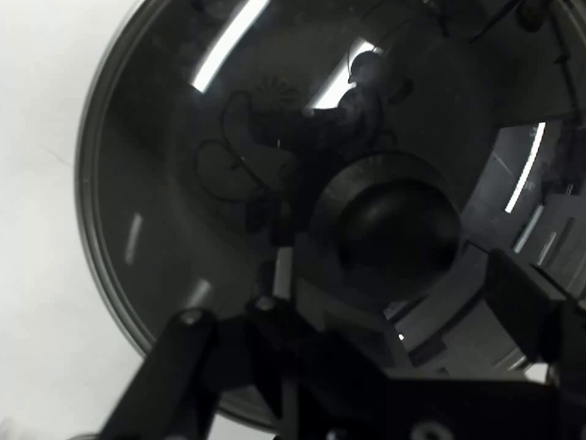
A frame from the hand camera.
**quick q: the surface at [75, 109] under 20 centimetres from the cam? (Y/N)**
N

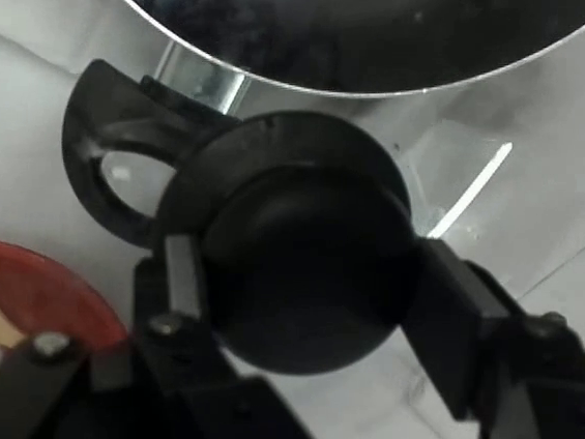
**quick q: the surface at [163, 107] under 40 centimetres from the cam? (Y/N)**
Y

